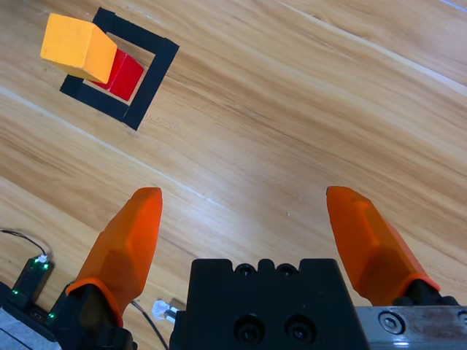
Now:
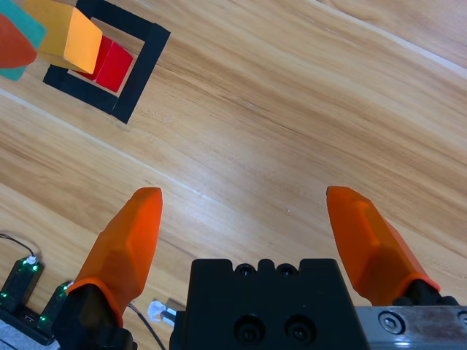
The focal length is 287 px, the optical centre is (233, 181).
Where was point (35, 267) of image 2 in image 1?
[46, 266]
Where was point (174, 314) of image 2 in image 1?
[175, 314]
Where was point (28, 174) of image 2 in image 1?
[42, 177]
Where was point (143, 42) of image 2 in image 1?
[153, 55]
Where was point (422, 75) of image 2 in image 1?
[415, 87]
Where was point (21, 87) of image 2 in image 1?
[39, 95]
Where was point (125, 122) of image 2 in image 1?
[135, 128]
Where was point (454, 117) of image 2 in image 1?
[446, 126]
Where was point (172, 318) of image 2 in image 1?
[175, 317]
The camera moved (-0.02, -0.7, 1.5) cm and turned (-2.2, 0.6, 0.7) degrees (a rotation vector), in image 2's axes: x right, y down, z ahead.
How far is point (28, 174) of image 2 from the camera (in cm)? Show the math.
In image 1: (42, 177)
Lens distortion: small
Corrected for the turn = (42, 177) rotated by (2.2, -0.6, -0.7) degrees = (37, 168)
Shift in x = 37 − 28 = 9 px, too small to triangulate
Depth by eye ≈ 30.4 cm
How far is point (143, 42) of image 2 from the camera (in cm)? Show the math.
In image 1: (153, 55)
Lens distortion: small
Corrected for the turn = (153, 55) rotated by (2.2, -0.6, -0.7) degrees = (147, 42)
Shift in x = 147 − 143 = 4 px, too small to triangulate
Depth by eye ≈ 28.7 cm
